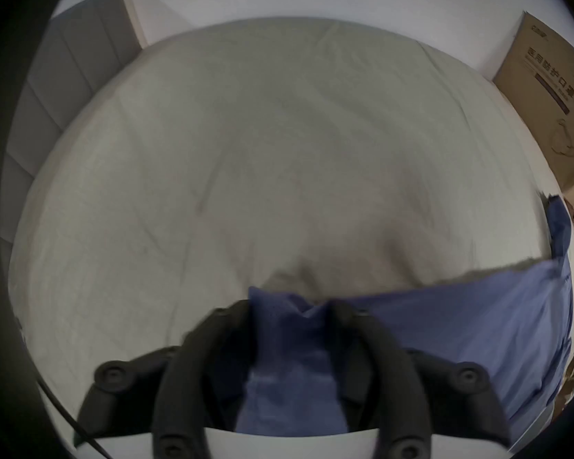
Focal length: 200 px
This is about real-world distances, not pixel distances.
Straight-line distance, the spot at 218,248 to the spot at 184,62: 42.9 centimeters.
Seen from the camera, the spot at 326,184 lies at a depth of 15.4 centimeters.
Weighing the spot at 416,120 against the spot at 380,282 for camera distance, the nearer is the spot at 380,282.
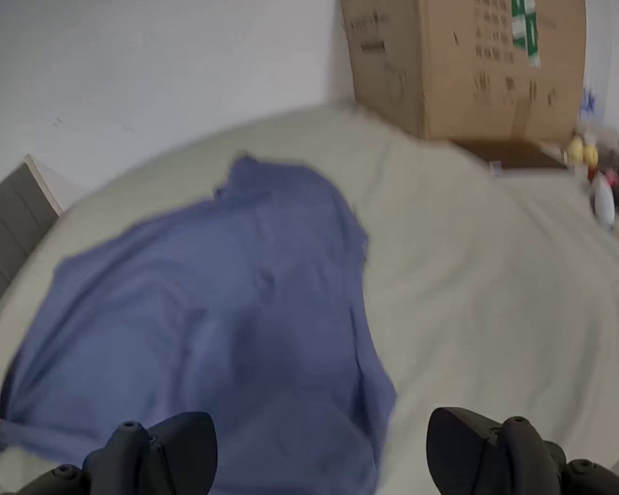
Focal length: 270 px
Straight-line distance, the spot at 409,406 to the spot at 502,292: 15.2 centimeters.
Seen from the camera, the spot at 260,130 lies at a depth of 80.1 centimeters.
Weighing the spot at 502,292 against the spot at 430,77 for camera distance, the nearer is the spot at 502,292.
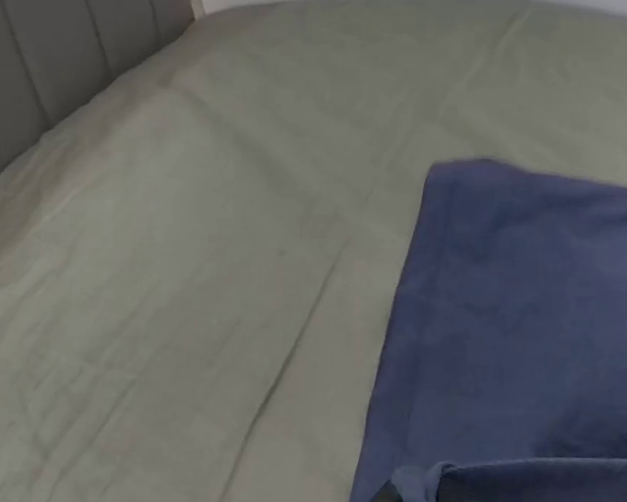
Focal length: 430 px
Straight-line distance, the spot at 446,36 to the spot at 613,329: 48.7 centimeters.
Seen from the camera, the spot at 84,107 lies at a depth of 62.1 centimeters.
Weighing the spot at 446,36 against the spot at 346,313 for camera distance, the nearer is the spot at 346,313.
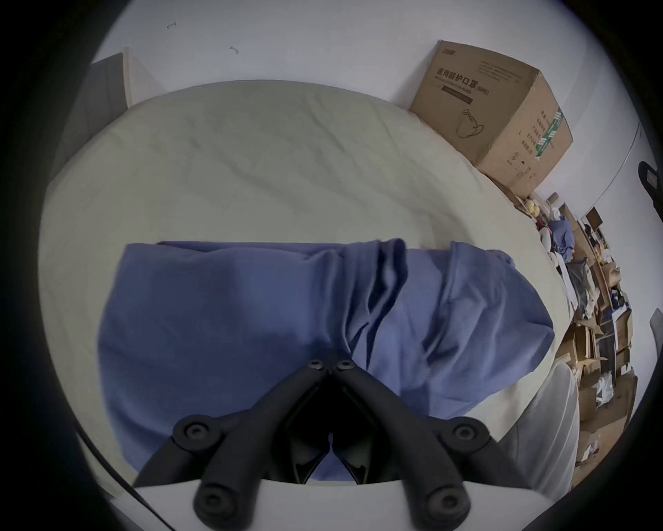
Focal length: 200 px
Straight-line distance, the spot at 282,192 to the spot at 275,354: 15.4 centimeters.
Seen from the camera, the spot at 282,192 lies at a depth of 18.9 centimeters.
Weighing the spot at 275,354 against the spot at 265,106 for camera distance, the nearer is the spot at 275,354.
